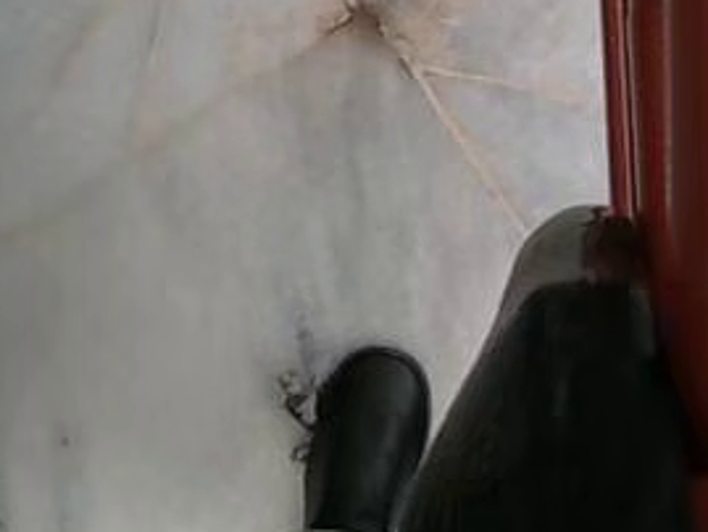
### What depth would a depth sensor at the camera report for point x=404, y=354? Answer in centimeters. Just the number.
67.8

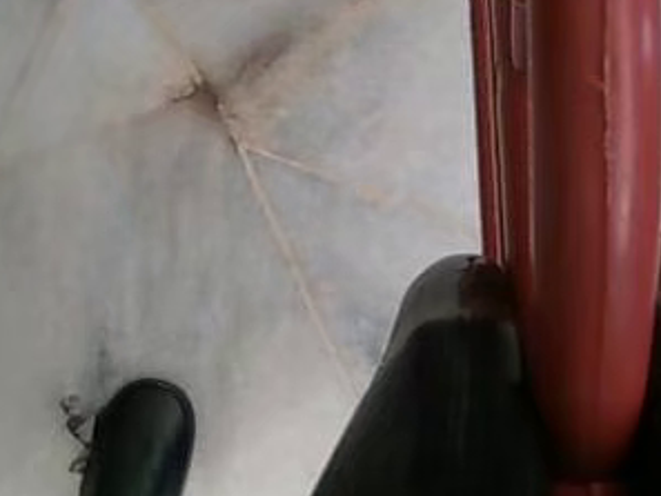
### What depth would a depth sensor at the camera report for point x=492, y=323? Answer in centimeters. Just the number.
6.9

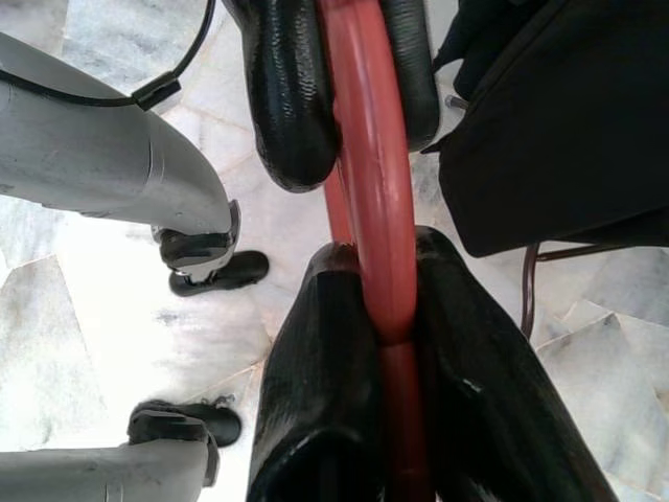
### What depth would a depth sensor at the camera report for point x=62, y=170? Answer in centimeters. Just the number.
25.5

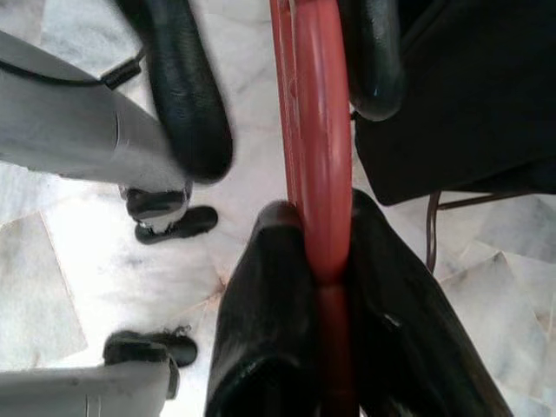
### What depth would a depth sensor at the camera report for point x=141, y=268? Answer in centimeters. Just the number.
74.8

